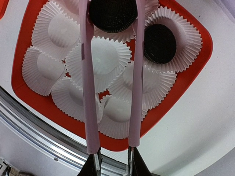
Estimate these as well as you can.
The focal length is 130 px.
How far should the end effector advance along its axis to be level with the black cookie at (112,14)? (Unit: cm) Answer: 6.1
